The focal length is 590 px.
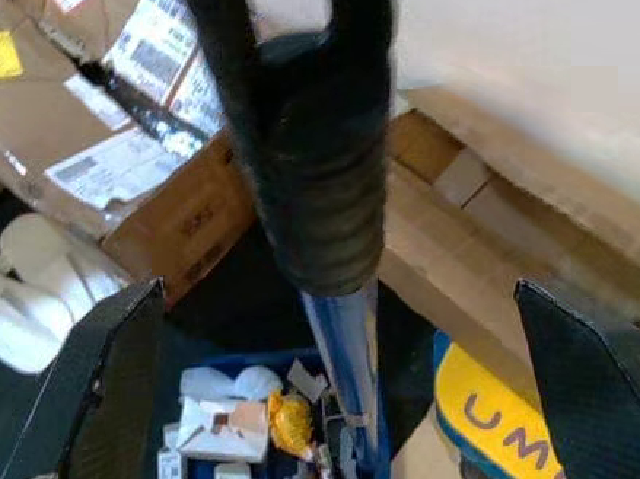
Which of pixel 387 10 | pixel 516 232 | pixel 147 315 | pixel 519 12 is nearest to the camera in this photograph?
pixel 387 10

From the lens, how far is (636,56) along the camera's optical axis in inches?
14.97

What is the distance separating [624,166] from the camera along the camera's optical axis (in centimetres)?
47.0

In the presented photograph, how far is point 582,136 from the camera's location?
1.551ft

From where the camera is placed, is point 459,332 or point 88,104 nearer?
point 459,332

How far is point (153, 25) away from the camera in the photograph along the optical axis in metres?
0.711

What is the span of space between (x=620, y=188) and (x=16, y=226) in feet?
2.871

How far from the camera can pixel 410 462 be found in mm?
759

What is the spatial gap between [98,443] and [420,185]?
1.495 feet

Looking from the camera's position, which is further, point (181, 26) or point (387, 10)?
point (181, 26)

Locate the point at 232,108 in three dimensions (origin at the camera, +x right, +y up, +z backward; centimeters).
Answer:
(-1.0, 1.5, -6.6)

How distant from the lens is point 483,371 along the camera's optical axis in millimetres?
512

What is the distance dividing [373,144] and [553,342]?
5.2cm

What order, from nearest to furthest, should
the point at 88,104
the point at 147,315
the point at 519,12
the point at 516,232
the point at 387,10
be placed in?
the point at 387,10 → the point at 147,315 → the point at 519,12 → the point at 516,232 → the point at 88,104

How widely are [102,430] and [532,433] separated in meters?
0.487

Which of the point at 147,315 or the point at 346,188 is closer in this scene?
the point at 346,188

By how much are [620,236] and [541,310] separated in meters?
0.389

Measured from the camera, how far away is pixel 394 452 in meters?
0.766

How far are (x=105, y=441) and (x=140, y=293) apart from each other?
0.028 metres

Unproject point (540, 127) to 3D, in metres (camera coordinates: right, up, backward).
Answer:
(0.182, 0.093, -0.499)

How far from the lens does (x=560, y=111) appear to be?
0.466 metres

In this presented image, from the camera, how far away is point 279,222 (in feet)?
0.269

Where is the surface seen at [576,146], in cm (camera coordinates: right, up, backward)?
(20.7, 7.5, -48.8)
